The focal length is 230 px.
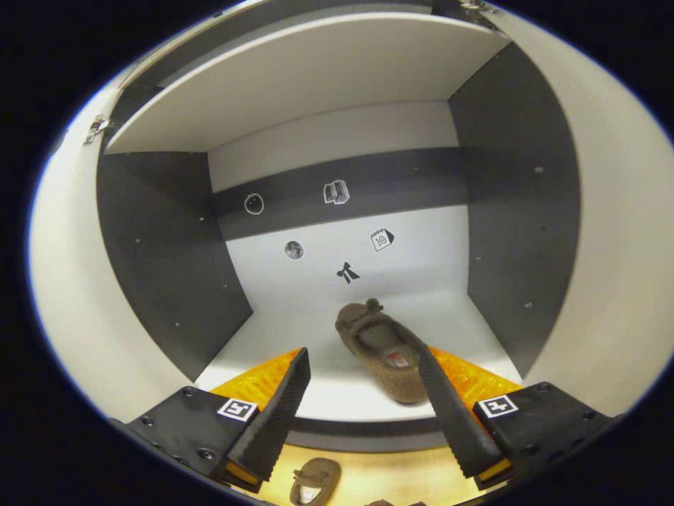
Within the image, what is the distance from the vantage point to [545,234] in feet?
0.466

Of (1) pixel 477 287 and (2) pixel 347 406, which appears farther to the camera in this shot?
(1) pixel 477 287

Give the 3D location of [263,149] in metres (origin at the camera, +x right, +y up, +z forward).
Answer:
(-0.151, 0.232, 0.387)

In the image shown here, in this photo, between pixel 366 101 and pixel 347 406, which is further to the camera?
pixel 366 101

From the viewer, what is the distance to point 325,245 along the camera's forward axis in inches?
16.86

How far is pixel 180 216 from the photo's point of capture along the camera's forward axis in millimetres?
334

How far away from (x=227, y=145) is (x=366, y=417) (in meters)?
0.588

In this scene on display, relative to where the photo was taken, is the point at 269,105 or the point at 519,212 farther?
the point at 269,105

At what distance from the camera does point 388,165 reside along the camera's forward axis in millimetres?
360

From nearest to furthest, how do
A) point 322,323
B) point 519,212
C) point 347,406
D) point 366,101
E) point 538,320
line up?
1. point 538,320
2. point 519,212
3. point 347,406
4. point 366,101
5. point 322,323

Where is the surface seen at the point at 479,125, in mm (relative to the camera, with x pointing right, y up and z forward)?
(192, 207, 217)

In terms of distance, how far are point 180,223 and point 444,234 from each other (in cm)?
48.7

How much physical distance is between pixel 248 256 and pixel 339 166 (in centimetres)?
28.3

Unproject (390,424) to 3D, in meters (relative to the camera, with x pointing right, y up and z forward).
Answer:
(0.051, -0.216, 0.173)

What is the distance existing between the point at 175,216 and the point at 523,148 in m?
0.510

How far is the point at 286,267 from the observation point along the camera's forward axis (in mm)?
459

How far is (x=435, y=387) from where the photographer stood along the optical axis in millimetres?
94

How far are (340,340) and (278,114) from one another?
46.3 centimetres

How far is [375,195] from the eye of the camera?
15.04 inches

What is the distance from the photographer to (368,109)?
33.1 centimetres

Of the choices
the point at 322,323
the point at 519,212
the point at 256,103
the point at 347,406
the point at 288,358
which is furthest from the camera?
the point at 322,323

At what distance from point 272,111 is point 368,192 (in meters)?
0.241

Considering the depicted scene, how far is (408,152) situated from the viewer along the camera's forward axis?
345 millimetres
